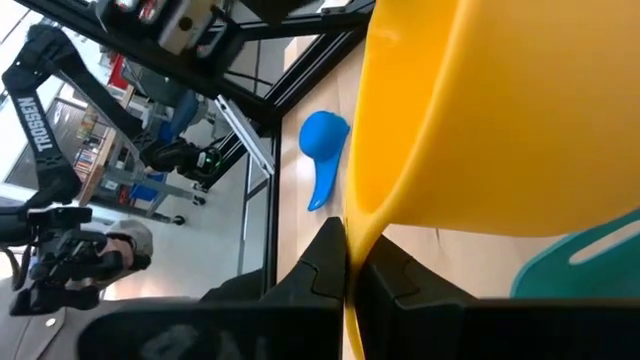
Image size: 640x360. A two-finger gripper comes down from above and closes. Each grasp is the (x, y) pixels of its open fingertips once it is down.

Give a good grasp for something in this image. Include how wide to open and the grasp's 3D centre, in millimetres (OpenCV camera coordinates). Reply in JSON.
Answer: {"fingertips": [[311, 165], [347, 113]], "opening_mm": 81, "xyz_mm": [11, -48, 406]}

